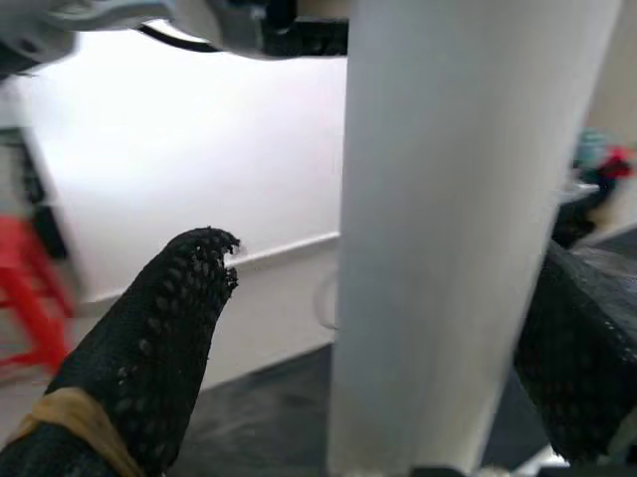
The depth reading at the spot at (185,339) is 6.9 cm.
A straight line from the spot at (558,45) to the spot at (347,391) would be 6.1 cm long.
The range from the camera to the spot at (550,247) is 7.1 cm.
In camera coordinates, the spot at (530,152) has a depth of 4.5 cm.
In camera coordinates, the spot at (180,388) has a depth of 6.5 cm.
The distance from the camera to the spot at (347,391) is 7.3 cm.
